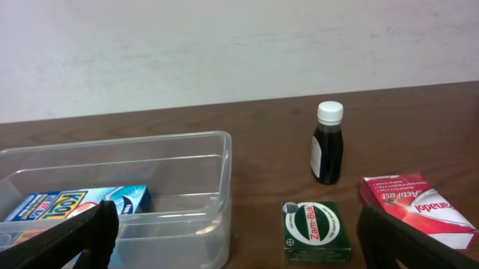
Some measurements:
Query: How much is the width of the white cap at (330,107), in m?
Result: 0.028 meters
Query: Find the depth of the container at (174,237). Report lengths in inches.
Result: 8.0 inches
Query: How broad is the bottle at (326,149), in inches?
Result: 1.4 inches
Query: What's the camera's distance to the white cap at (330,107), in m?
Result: 0.289 meters
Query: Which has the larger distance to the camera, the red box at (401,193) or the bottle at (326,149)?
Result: the bottle
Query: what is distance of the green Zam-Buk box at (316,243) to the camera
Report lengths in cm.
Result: 23.8 centimeters
